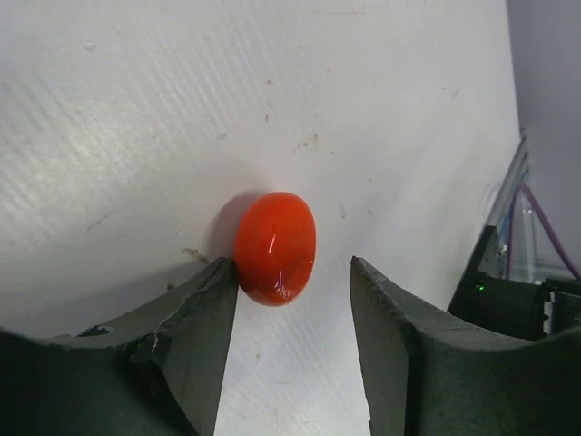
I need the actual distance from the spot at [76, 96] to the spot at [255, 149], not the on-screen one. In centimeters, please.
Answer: Estimated: 7.2 cm.
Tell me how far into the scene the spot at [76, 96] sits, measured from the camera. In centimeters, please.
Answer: I'd say 10.7 cm.
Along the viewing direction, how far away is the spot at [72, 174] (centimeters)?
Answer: 10.8 cm or so.
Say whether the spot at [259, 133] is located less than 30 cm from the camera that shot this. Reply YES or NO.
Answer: YES
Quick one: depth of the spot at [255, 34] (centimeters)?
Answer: The depth is 15.5 cm.
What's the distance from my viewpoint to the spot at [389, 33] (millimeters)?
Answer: 235 mm.
